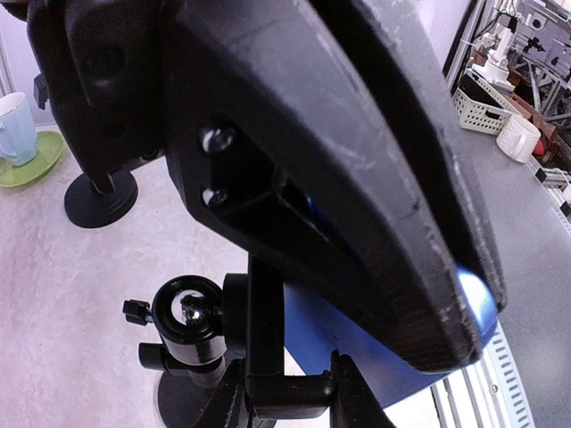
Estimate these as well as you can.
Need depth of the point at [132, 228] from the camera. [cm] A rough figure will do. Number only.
37

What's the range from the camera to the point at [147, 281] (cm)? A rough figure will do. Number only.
32

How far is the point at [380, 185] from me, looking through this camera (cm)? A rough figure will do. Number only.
4

